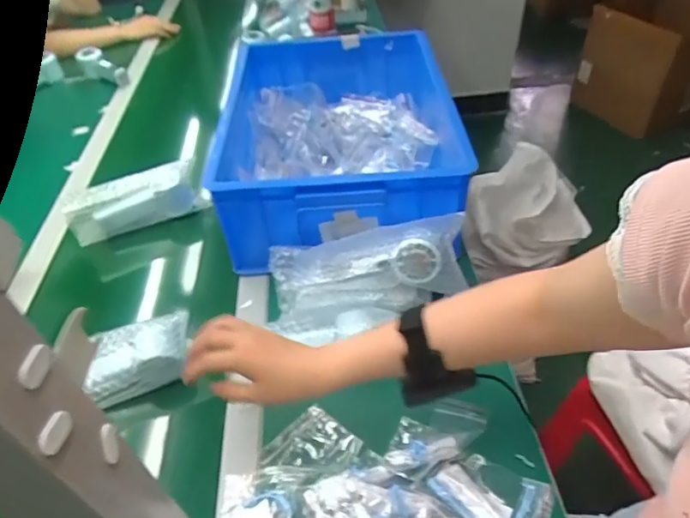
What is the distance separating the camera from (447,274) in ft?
1.930

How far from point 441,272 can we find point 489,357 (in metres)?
0.185

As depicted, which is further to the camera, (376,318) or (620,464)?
(620,464)

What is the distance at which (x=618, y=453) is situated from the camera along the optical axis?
74.5 cm

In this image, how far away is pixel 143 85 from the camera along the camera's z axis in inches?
56.73

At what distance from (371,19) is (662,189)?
1206 millimetres

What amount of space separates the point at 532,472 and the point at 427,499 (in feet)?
0.385

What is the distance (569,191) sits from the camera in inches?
54.21

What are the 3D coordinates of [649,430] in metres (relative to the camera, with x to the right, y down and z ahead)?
(0.425, 0.239, 0.699)

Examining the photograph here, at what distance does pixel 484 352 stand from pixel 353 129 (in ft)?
1.956

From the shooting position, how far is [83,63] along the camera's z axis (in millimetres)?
1180

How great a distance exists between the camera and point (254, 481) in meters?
0.520

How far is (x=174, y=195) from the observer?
31.89 inches

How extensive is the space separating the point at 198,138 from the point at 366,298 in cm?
124.4

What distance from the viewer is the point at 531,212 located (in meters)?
1.365

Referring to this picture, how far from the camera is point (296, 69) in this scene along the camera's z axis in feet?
3.040

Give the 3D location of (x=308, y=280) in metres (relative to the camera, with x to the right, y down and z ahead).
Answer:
(-0.042, 0.025, 0.573)

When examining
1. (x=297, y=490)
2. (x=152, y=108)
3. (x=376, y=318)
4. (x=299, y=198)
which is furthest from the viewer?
(x=152, y=108)

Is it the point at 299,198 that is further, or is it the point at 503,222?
the point at 503,222

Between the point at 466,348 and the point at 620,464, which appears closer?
the point at 466,348

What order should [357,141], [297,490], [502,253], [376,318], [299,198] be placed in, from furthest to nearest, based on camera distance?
[502,253]
[357,141]
[299,198]
[376,318]
[297,490]

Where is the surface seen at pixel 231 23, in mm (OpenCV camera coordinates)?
(-409, -851, 1812)

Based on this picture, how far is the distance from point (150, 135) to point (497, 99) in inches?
76.67
